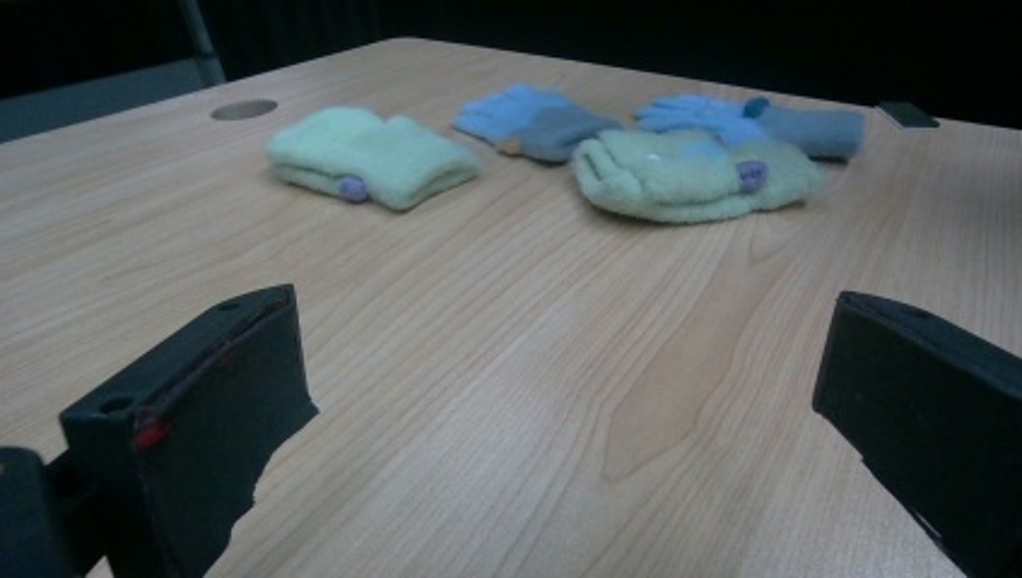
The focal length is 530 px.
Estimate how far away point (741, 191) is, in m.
0.250
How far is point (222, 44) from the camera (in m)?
1.554
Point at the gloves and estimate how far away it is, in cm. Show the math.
Location: (369, 155)
Edge pixels: (276, 135), (471, 180)
Size in pixels = √((471 − 276)² + (180 − 135)²) = 200 px
True size ≈ 11.4 cm
Depth = focal length × true size ÷ size in pixels = 530 × 11.4 ÷ 200 = 30.2 cm
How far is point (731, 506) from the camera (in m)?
0.136
